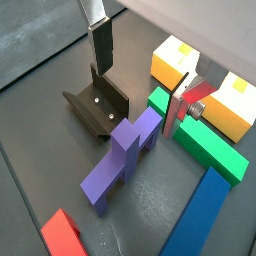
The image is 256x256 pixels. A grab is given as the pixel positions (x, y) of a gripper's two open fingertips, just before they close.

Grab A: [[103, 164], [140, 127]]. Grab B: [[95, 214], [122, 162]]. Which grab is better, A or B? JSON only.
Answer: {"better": "A", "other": "finger_hits_object"}

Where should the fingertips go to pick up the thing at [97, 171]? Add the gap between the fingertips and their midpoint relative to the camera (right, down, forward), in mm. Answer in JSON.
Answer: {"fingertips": [[107, 133], [145, 161]], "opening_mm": 69, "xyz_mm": [1, 22, 243]}

